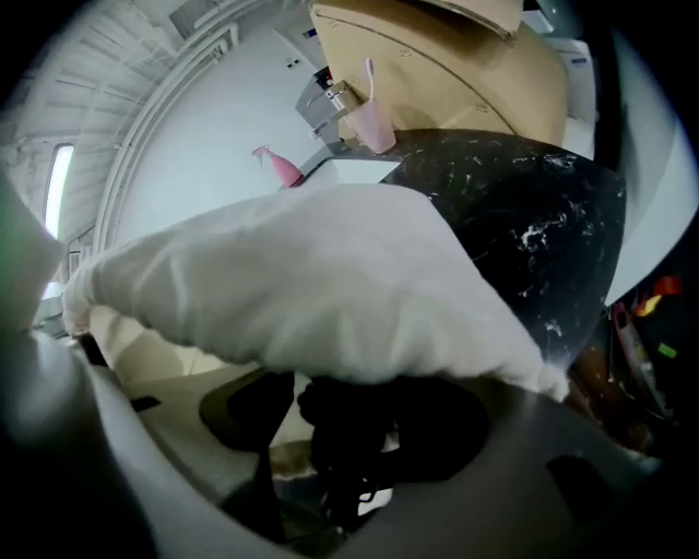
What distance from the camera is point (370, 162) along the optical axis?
33.0 cm

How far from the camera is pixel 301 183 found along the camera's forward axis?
576mm

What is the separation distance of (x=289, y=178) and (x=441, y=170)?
59.4 cm

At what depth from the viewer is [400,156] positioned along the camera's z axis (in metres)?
0.242

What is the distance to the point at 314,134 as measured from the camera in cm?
31.1

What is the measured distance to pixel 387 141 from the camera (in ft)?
0.883

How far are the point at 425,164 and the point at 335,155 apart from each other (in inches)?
16.68

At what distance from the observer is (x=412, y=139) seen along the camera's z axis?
0.251m

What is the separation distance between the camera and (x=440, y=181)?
0.528ft

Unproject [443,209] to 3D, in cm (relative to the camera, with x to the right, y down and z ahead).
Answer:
(10.5, -7.0, 14.3)

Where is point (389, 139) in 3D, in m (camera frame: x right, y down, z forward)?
(0.100, -0.280, 0.266)

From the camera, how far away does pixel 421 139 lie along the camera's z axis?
0.233 meters

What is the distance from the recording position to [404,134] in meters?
0.280

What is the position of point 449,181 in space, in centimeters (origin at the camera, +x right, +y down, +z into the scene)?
(12.6, -11.1, 15.3)
